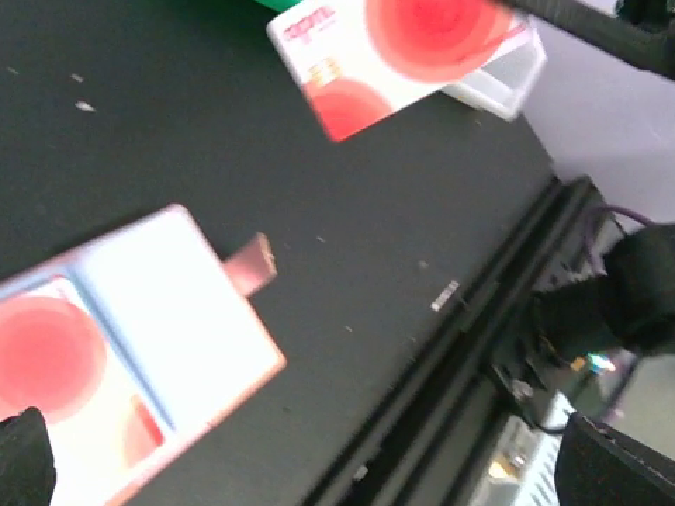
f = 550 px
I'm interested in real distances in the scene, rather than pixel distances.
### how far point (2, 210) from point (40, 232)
Measured point to point, point (2, 210) and point (40, 232) are 1.8 centimeters apart.

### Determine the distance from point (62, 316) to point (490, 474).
The Euclidean distance from point (62, 316) to point (490, 474) measures 29.2 centimeters.

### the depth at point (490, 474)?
The distance between the camera and point (490, 474) comes out to 37.5 centimeters.

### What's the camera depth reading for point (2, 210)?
Point (2, 210) sits 23.4 centimeters from the camera.

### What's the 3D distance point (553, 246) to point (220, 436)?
The distance from point (553, 246) to point (220, 436) is 41.9 centimeters.

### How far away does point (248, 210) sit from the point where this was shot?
Point (248, 210) appears at a camera distance of 32.8 centimeters.

